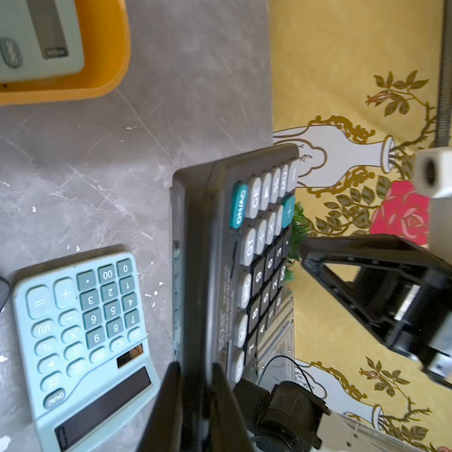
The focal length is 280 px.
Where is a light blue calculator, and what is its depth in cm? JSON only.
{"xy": [91, 376], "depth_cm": 26.0}
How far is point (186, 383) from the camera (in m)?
0.076
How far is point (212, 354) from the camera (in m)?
0.074
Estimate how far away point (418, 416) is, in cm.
61.0
